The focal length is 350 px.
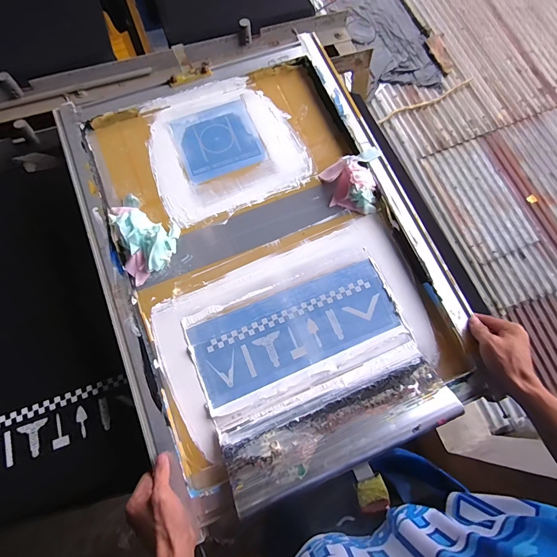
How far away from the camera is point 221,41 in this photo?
89.0 centimetres

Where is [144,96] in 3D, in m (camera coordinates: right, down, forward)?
(-0.265, -0.360, 0.691)

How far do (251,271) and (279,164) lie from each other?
0.719ft

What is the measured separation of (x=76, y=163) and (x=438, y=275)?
0.66 metres

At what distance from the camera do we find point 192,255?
0.61 meters

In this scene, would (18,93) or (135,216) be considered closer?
(135,216)

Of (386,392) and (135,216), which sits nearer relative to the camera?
(386,392)

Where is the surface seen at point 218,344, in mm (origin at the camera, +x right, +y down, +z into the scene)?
(-97, 108, 565)

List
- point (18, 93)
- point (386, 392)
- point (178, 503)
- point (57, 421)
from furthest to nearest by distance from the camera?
1. point (18, 93)
2. point (57, 421)
3. point (386, 392)
4. point (178, 503)

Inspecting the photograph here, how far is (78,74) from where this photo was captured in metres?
0.84

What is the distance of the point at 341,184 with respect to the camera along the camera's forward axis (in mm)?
631

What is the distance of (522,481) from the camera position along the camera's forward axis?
0.95 metres

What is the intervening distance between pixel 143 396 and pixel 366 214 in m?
0.48

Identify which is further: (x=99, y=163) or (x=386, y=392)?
(x=99, y=163)

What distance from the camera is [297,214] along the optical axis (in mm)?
640

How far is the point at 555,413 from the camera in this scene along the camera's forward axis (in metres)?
0.46

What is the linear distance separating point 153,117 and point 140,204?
0.19 metres

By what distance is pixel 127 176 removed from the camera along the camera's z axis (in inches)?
25.48

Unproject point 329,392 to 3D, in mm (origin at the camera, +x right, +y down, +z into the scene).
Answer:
(78, 173, 531)

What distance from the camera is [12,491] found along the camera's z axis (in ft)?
1.79

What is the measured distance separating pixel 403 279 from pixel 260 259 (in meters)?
0.25

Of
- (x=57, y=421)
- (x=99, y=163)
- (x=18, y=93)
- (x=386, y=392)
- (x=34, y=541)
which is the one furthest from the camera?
(x=34, y=541)

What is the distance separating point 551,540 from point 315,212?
0.51 metres
